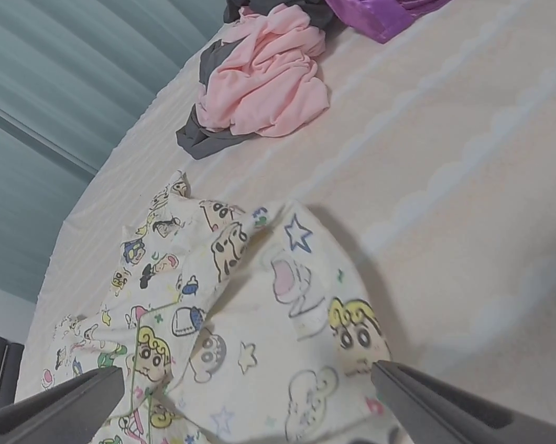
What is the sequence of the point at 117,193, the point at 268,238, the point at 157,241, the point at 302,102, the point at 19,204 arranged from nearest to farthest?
the point at 268,238 → the point at 302,102 → the point at 157,241 → the point at 117,193 → the point at 19,204

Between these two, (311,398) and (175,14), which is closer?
(311,398)

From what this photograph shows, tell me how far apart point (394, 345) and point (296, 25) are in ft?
1.024

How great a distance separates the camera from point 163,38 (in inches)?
43.84

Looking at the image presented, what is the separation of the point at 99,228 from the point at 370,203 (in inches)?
26.51

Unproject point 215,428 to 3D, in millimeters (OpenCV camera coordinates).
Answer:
(-39, 141, 153)

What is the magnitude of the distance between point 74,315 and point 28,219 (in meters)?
1.514

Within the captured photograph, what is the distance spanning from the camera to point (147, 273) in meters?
0.303

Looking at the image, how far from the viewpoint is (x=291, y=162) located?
0.822ft

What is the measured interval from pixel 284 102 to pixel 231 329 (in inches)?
8.42

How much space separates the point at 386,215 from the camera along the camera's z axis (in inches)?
6.55

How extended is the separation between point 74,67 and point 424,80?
1.540 m

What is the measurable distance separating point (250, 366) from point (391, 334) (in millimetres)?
95

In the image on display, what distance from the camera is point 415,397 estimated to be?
0.065 meters

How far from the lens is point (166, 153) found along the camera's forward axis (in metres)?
0.512

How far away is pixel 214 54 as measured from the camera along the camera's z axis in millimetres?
346

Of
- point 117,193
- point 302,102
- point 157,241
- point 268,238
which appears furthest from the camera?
point 117,193

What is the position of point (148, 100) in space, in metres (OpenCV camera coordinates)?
(-0.667, -0.653, 1.259)

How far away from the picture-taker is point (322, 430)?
0.368 ft

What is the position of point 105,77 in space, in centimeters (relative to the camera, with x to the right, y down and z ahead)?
(-85.1, -75.2, 110.9)

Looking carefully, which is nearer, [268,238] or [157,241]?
[268,238]

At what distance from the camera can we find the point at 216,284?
0.649 ft

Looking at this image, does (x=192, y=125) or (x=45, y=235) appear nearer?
(x=192, y=125)
